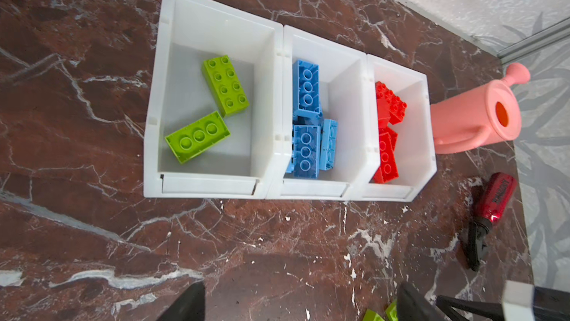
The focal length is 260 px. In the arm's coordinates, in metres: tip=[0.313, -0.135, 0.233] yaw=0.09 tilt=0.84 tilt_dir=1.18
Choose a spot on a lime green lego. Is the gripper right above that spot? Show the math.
Lime green lego: at (203, 133)
Spot straight below the gripper: (204, 249)
Offset right in the picture ≈ -0.013 m
Offset up in the picture ≈ 0.119 m
Picture right, in the arm's axes = (cos(yaw), sin(yaw)) = (cos(0.09), sin(0.09)) = (0.996, 0.090)
Picture up, in the arm's axes = (-sin(yaw), cos(yaw)) = (-0.090, 0.996)
Move = offset right × picture right + offset up × picture up = -0.013 × (0.996, 0.090) + 0.119 × (-0.090, 0.996) = (-0.024, 0.117) m
Goal = tip + move = (0.313, -0.135) + (-0.024, 0.117) = (0.289, -0.018) m
Length of the move = √((-0.024)² + 0.117²) = 0.119 m
Lined up (within 0.02 m)? 0.119 ≥ 0.02, so no
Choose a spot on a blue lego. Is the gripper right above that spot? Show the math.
Blue lego: at (305, 138)
Spot straight below the gripper: (204, 249)
Offset right in the picture ≈ 0.109 m
Offset up in the picture ≈ 0.125 m
Picture right, in the arm's axes = (cos(yaw), sin(yaw)) = (cos(0.09), sin(0.09)) = (0.996, 0.090)
Picture up, in the arm's axes = (-sin(yaw), cos(yaw)) = (-0.090, 0.996)
Move = offset right × picture right + offset up × picture up = 0.109 × (0.996, 0.090) + 0.125 × (-0.090, 0.996) = (0.097, 0.134) m
Goal = tip + move = (0.313, -0.135) + (0.097, 0.134) = (0.410, -0.001) m
Length of the move = √(0.097² + 0.134²) = 0.165 m
Lined up (within 0.02 m)? 0.165 ≥ 0.02, so no
